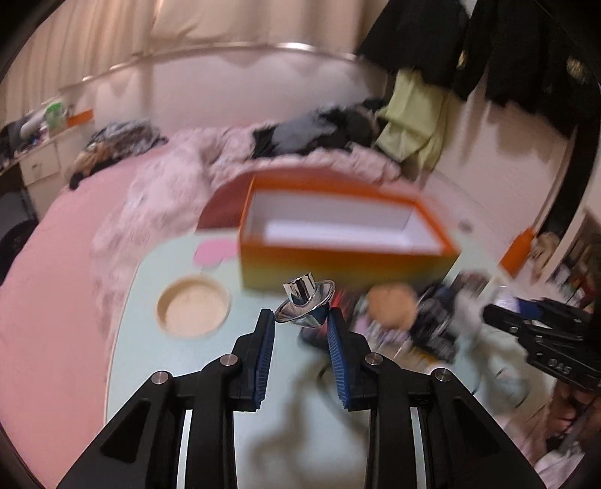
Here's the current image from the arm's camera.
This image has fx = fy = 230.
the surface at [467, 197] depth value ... 75.4 centimeters
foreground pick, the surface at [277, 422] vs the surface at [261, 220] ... The surface at [277, 422]
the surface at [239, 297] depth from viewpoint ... 22.0 centimeters
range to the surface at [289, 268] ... 20.9 centimeters
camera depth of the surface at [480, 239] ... 71.6 centimeters
